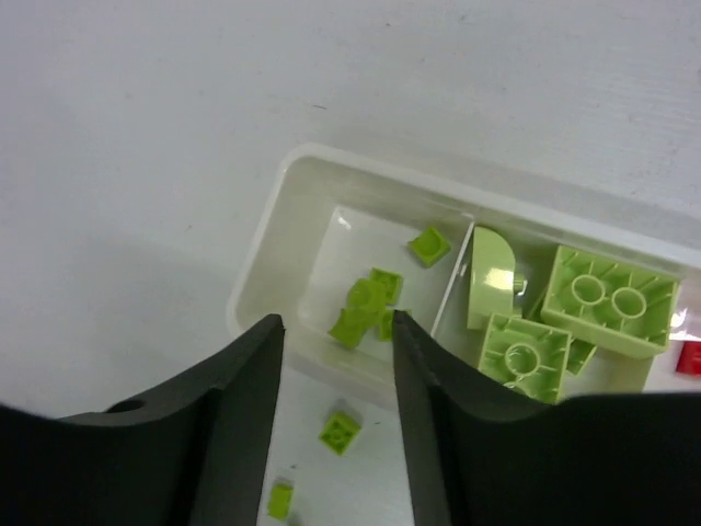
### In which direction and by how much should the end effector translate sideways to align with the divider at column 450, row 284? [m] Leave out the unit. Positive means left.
-0.050

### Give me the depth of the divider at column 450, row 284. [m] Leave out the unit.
0.196

